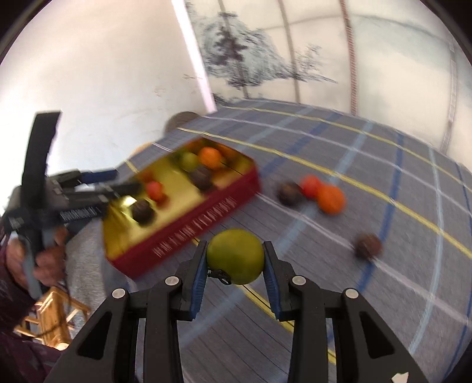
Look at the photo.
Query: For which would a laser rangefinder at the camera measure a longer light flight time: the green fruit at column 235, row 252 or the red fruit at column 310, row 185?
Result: The red fruit.
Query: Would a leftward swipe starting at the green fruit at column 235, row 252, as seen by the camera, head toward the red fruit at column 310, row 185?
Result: No.
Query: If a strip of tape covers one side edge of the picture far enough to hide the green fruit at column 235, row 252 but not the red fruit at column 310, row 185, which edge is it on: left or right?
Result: Left.
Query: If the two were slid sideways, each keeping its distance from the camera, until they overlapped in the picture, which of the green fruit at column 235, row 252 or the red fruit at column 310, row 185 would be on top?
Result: The green fruit.
